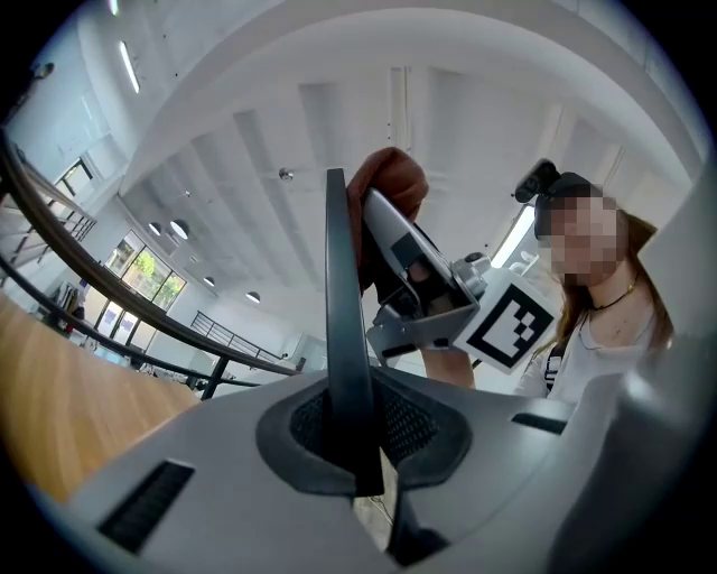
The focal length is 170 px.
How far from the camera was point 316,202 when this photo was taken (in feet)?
9.68

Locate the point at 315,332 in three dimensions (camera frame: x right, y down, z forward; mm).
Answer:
(-1601, 1952, 6292)

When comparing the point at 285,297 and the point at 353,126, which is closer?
the point at 353,126

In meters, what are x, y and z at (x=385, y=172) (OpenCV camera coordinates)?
(0.024, -0.090, 0.124)

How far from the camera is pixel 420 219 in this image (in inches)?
99.34

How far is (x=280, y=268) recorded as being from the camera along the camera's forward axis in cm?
521.4

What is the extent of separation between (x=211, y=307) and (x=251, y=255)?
3345 mm

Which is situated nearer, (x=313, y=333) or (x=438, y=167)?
(x=438, y=167)

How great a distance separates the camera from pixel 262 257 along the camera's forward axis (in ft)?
16.01

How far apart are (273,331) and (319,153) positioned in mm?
5782

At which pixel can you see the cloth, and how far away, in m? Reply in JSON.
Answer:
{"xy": [394, 178], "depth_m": 0.124}

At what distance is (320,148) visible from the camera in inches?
81.72

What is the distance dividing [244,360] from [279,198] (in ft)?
10.50

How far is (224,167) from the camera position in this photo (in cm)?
268.9

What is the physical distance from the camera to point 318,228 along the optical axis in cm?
349.2

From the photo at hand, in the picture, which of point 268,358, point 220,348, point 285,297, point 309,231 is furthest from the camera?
point 285,297

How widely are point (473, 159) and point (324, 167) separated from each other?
2.09 metres

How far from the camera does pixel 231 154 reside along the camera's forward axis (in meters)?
2.42
